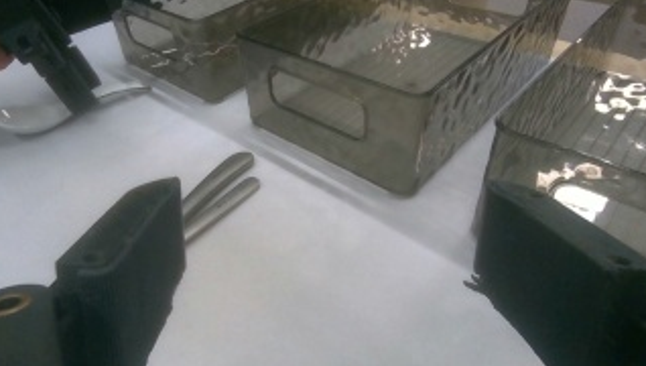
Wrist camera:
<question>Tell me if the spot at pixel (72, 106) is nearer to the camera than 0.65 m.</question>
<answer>yes</answer>
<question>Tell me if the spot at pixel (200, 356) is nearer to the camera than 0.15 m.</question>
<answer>no</answer>
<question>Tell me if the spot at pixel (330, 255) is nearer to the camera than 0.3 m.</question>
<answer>yes</answer>
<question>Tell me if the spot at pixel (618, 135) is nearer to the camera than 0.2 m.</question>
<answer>no</answer>
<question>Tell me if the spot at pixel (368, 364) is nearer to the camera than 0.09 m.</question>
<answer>no</answer>
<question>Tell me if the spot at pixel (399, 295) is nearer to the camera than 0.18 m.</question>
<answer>no</answer>
